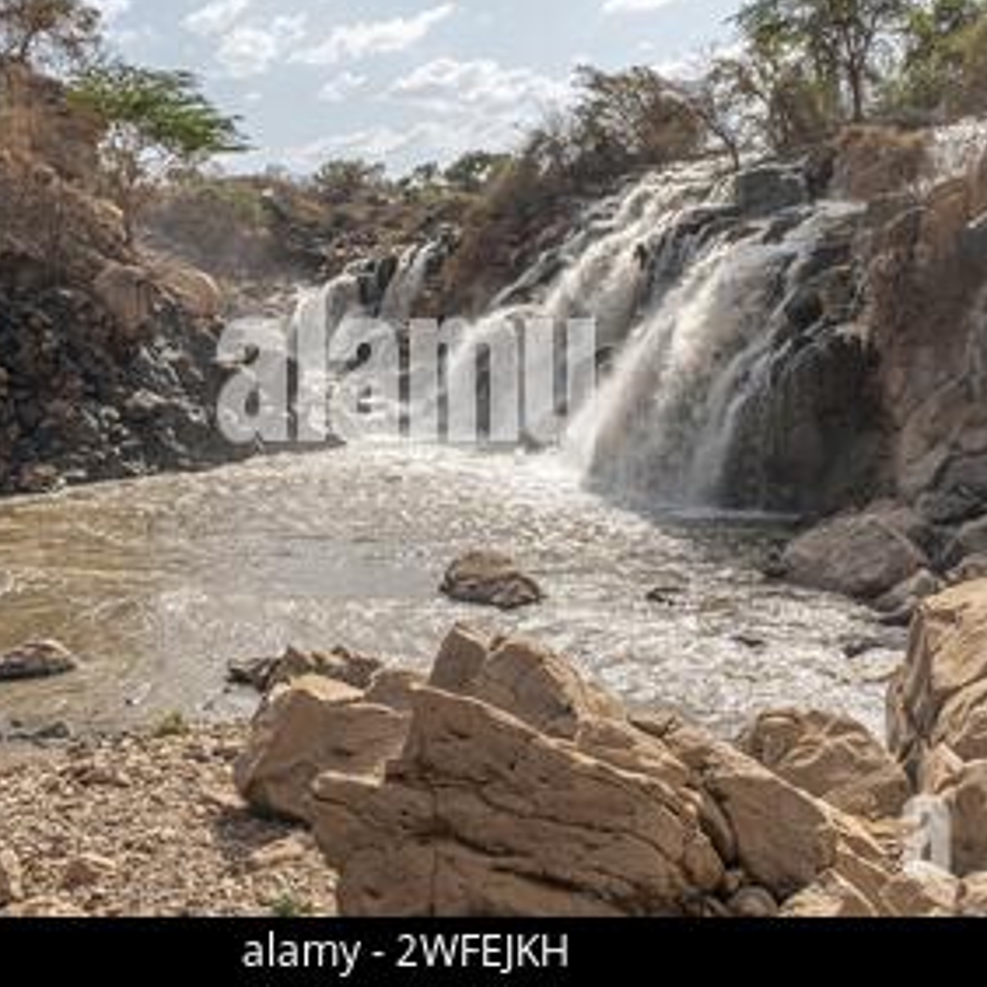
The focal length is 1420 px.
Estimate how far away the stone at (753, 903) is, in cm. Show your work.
Edge pixels: (727, 903), (778, 905)
True size ≈ 18.6 cm
Size in the image = √((778 - 727)² + (905 - 903)²) = 51 px
Depth = focal length · true size / size in the image = 1420 · 18.6 / 51 = 517.9 cm
